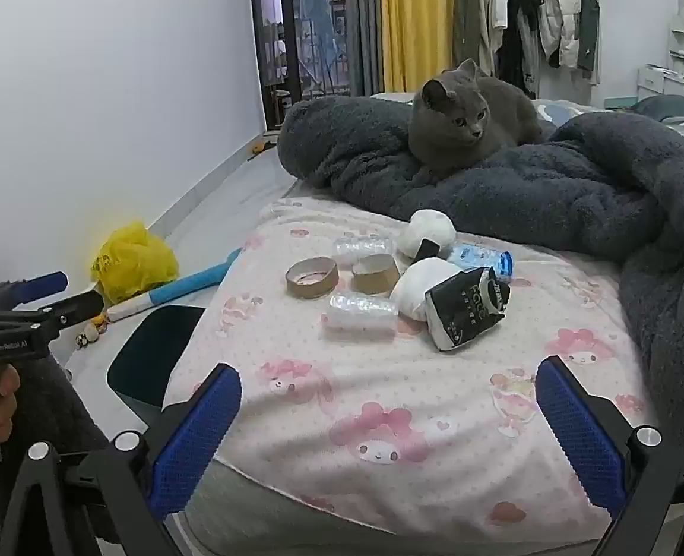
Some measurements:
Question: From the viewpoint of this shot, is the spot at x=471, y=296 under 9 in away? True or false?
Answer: false

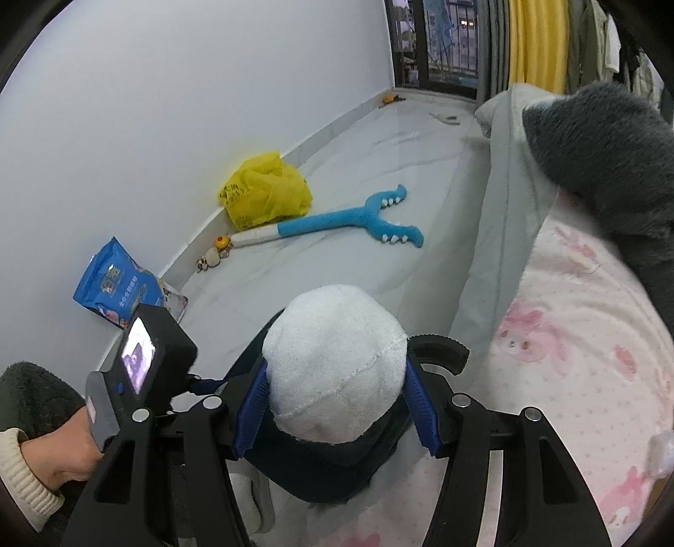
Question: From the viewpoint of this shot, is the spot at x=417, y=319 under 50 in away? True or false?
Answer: true

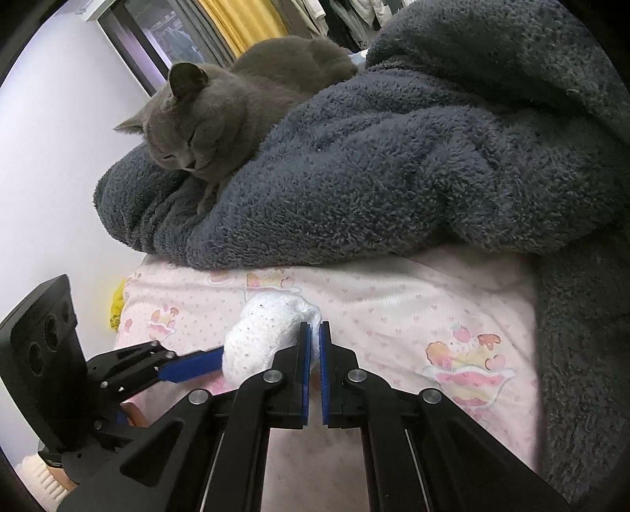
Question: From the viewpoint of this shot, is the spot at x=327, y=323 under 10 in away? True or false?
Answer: true

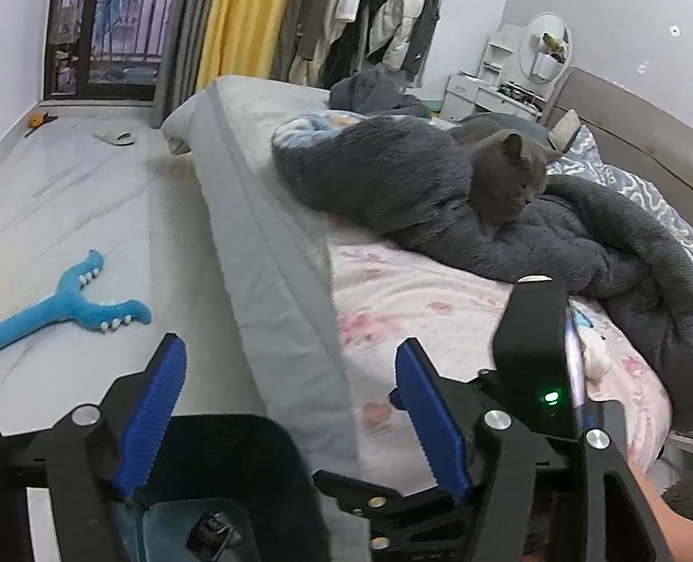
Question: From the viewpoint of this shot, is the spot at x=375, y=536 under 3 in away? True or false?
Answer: false

